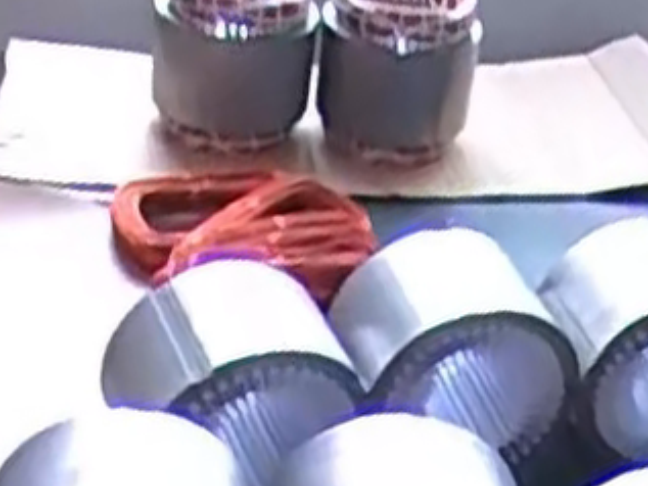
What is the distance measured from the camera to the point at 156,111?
1366 millimetres

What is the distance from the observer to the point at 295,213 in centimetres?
119.6

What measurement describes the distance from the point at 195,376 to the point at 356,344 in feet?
0.541

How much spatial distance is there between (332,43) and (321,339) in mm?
576

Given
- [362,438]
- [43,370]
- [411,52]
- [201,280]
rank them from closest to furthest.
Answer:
[362,438] → [201,280] → [43,370] → [411,52]

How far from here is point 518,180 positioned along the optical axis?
1.632 metres

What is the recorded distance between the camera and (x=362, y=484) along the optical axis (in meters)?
0.820

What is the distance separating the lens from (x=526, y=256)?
1.064 metres

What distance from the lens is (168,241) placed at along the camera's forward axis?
1.197 metres

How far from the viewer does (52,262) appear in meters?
1.108

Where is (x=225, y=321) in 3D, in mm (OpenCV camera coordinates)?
(-60, 48, 869)

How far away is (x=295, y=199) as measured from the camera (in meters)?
1.235

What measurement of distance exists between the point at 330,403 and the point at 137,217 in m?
0.364

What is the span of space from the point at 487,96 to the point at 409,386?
28.61 inches

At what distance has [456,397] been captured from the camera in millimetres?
961

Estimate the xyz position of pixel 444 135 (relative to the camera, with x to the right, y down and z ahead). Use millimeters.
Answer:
(125, -111, 1463)

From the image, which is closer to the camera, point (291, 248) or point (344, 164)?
point (291, 248)

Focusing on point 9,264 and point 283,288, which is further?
point 9,264

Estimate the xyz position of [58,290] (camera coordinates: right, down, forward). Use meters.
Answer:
(-0.202, 0.037, 1.092)

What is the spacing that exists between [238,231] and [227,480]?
0.391m

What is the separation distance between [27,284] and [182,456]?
34.1 centimetres

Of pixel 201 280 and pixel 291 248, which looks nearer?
pixel 201 280

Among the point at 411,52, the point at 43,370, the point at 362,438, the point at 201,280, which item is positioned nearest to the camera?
the point at 362,438
